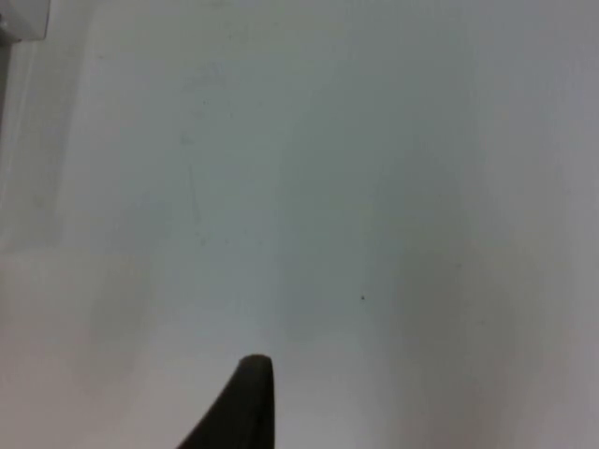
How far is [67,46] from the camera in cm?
44.1

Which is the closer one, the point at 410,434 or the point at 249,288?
the point at 410,434

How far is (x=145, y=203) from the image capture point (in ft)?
1.298

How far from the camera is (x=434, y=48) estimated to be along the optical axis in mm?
406

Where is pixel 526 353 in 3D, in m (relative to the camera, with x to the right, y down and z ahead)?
(0.135, 0.067, 0.341)

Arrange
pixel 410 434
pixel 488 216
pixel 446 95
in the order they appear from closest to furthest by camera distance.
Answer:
pixel 410 434
pixel 488 216
pixel 446 95

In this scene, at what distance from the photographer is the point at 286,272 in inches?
14.59

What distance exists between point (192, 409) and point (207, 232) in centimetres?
11.4

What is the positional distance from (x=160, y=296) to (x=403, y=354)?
16.0 centimetres

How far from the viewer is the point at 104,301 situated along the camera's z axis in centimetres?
37.8

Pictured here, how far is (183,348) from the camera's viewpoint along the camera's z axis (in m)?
0.363

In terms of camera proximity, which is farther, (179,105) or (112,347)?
(179,105)

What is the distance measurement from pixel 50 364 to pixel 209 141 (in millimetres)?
181

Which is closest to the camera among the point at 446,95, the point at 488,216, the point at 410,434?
the point at 410,434

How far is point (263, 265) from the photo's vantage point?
374 mm

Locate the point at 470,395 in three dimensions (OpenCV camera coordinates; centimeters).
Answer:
(10.1, 9.1, 33.8)

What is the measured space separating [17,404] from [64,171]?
16.0 cm

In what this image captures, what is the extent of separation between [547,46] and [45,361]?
397mm

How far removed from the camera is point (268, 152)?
0.397 meters

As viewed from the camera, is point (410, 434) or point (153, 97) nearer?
point (410, 434)

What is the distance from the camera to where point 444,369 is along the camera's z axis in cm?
34.3

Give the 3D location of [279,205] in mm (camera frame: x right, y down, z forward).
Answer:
(-13, -24, 385)

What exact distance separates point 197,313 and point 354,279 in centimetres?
10.3
